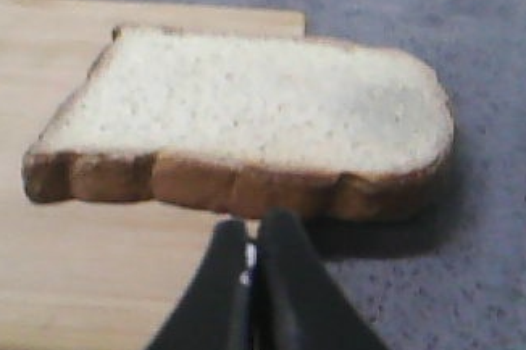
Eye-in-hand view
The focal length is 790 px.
How far ahead, along the approach direction, is the bread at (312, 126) from the gripper fingers?
A: 105.6 centimetres B: 29.1 centimetres C: 15.3 centimetres D: 55.5 centimetres
C
Is the bread left or right of the gripper, and by how much?
1.8 centimetres right
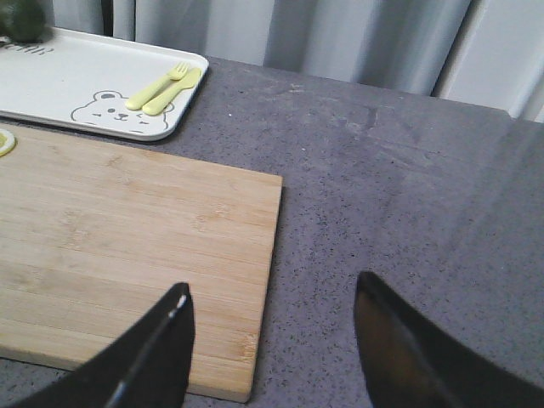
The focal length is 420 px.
How far ahead, along the approach direction, is the cutting board at (108, 223) from the gripper fingers?
A: 44.9 centimetres B: 86.1 centimetres C: 165.1 centimetres D: 23.4 centimetres
D
Is the cutting board at (108, 223) left or right of the gripper, and by how much?
A: 14.4 centimetres right B: 14.4 centimetres left
B
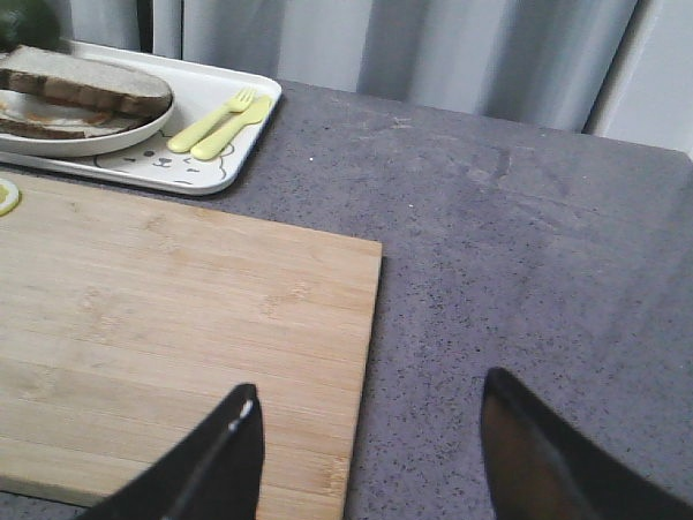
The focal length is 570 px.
How far ahead, along the approach direction, is the cutting board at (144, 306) from the gripper fingers?
A: 38.0 centimetres B: 8.7 centimetres C: 23.3 centimetres D: 14.3 centimetres
C
Is the cutting board left or right of the gripper, and by how much?
A: 14.6 centimetres right B: 14.6 centimetres left
B
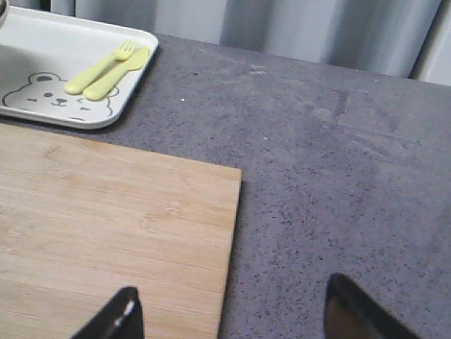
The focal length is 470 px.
How far ahead, along the approach direction, is the cutting board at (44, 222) from the gripper fingers?
A: 49.4 centimetres B: 10.9 centimetres C: 23.2 centimetres
C
Is the cutting board left or right of the gripper, and by how much?
A: 14.5 centimetres left B: 14.5 centimetres right
A
